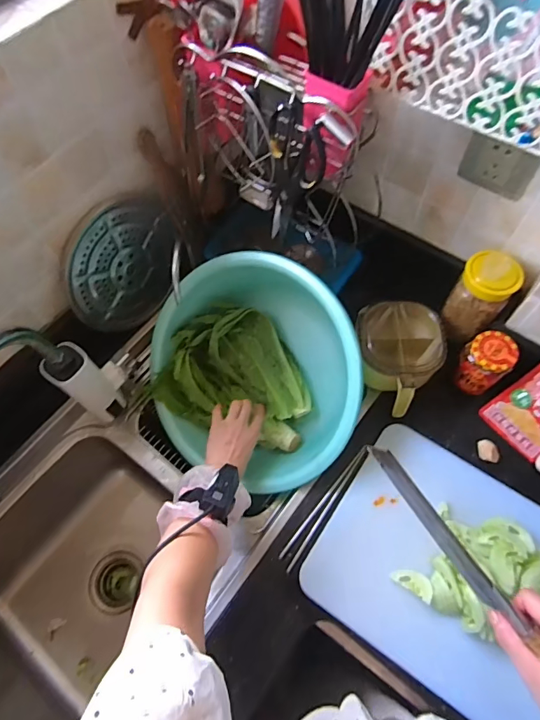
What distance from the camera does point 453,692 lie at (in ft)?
1.844

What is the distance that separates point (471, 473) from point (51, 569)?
2.607ft

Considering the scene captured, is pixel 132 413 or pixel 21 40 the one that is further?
pixel 132 413

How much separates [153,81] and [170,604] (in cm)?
65.3

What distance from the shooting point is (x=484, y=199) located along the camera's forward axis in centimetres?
64.9

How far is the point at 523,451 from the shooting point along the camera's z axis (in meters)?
0.720

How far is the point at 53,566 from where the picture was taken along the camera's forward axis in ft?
2.834

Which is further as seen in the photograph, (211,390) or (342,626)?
(211,390)

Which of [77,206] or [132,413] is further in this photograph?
[132,413]

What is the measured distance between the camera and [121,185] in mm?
678

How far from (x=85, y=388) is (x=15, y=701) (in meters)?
0.589

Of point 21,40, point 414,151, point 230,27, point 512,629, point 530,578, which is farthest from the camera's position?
point 414,151

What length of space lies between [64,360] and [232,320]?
28.3 cm

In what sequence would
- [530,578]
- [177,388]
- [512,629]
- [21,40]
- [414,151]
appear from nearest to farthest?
1. [512,629]
2. [21,40]
3. [530,578]
4. [414,151]
5. [177,388]

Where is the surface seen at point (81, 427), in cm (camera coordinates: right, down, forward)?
(-33.5, 12.1, 78.8)

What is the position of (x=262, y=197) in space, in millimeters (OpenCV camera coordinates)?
(-12, -245, 668)

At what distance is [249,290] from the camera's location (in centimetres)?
78.7

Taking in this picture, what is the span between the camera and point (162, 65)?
613 mm

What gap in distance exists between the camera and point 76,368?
61.4 cm

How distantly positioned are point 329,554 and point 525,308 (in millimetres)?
464

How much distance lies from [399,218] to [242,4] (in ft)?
1.339

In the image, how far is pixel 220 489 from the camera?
524 millimetres

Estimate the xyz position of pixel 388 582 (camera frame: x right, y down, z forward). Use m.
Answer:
(0.171, 0.320, 0.635)
